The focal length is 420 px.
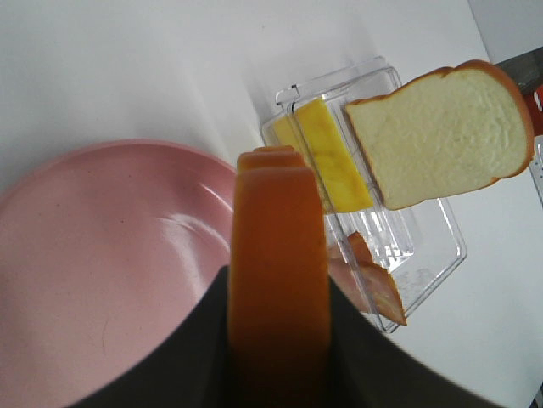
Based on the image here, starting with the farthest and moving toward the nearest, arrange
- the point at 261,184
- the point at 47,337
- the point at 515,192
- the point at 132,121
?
1. the point at 515,192
2. the point at 132,121
3. the point at 47,337
4. the point at 261,184

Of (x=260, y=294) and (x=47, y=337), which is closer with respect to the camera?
(x=260, y=294)

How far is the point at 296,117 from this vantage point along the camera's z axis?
0.293 metres

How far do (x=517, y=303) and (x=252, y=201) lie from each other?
1.789 ft

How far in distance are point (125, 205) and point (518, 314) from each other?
0.489m

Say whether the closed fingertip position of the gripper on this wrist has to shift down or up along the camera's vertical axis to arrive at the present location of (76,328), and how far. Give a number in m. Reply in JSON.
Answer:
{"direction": "down", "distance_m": 0.048}

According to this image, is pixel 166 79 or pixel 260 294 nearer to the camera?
pixel 260 294

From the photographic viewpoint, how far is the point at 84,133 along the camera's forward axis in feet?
0.856

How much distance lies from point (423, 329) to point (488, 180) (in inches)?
6.59

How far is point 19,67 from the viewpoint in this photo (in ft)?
0.810

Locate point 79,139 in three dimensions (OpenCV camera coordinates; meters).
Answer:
(-0.117, -0.028, 0.259)

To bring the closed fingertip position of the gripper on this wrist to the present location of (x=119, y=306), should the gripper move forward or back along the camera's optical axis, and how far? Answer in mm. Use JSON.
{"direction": "forward", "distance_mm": 129}

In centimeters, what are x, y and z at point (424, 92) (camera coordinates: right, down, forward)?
(12.3, -7.4, 33.5)

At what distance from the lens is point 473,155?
12.90 inches

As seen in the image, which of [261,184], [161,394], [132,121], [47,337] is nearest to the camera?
[161,394]

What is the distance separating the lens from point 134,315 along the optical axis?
253 millimetres

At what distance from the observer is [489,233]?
507 millimetres

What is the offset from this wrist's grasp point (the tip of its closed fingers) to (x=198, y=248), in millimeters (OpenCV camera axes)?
(-48, 11, 163)

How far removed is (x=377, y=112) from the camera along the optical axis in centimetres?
36.7

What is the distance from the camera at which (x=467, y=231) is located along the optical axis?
1.574ft

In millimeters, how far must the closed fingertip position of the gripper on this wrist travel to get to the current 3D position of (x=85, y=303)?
162

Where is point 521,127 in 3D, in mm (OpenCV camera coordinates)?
(180, -41, 303)

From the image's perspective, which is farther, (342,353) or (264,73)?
(264,73)

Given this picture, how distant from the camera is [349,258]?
30.3 cm

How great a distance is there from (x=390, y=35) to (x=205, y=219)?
30.6 centimetres

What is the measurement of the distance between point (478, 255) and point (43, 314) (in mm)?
445

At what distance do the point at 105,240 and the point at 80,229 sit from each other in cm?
1.6
